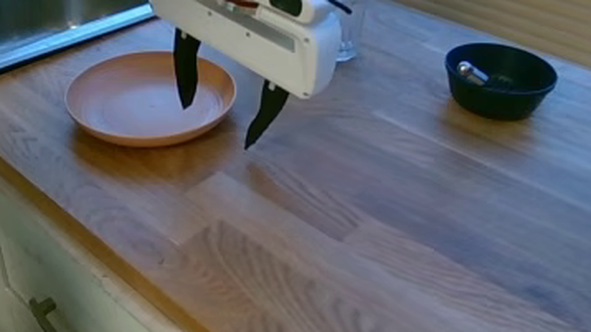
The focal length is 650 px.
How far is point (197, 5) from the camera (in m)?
0.613
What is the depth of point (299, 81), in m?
0.573
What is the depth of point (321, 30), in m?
0.540
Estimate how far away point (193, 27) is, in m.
0.627
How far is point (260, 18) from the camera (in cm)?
57.6
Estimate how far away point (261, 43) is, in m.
0.583
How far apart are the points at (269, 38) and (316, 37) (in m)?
0.052
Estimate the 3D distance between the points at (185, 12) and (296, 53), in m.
0.125
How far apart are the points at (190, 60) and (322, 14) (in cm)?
17.5
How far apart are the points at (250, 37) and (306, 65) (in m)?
0.061
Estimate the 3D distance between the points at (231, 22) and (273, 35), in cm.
4.4
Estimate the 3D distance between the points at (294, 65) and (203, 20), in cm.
10.3
